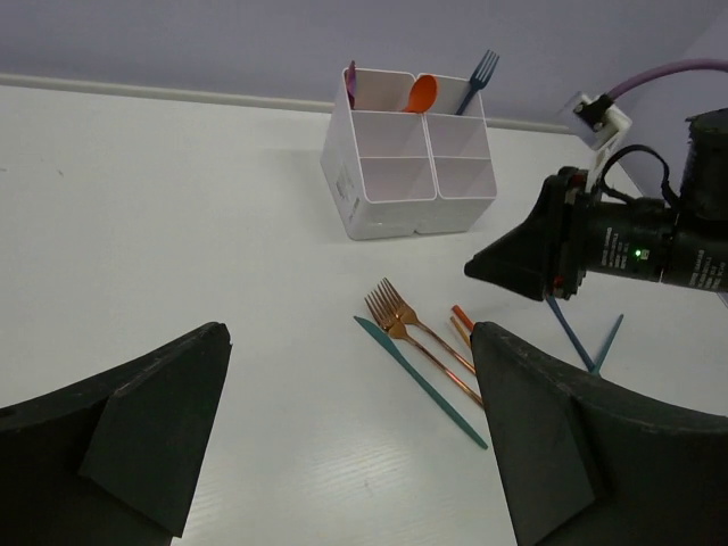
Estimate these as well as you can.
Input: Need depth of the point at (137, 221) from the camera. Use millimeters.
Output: Maybe 462 mm.
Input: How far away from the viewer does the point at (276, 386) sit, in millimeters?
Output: Close to 415 mm.
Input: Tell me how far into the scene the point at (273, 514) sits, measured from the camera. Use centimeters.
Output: Close to 35.6 cm.
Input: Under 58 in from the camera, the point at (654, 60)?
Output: yes
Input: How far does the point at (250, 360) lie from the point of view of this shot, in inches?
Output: About 16.6 in from the camera.
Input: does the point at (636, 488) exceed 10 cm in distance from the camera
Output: no
